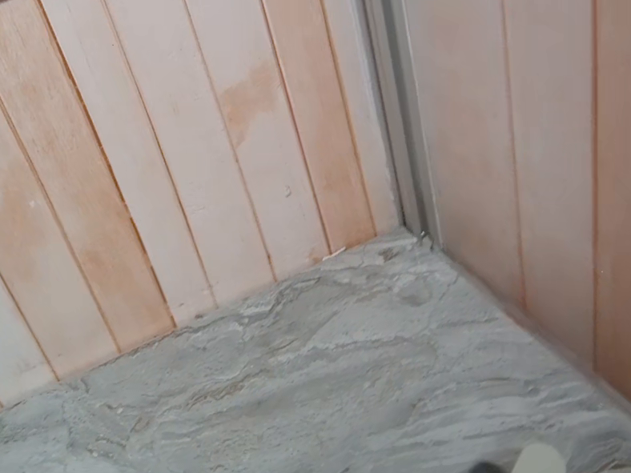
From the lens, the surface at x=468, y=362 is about 0.44 meters away.
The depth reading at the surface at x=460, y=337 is 0.46 meters.
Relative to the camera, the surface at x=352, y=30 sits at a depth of 0.52 meters.
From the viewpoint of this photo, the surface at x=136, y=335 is 0.55 meters away.
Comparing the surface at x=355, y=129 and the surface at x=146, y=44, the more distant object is the surface at x=355, y=129.
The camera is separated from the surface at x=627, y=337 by 0.41 meters.
